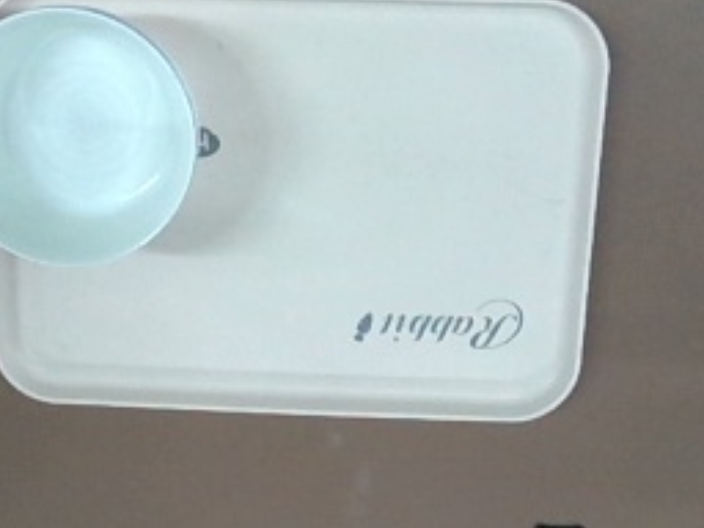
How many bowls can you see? There is one bowl.
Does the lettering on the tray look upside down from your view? Yes, it's upside down.
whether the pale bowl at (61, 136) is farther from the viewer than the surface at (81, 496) no
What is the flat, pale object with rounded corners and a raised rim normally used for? Carrying or serving food and dishes.
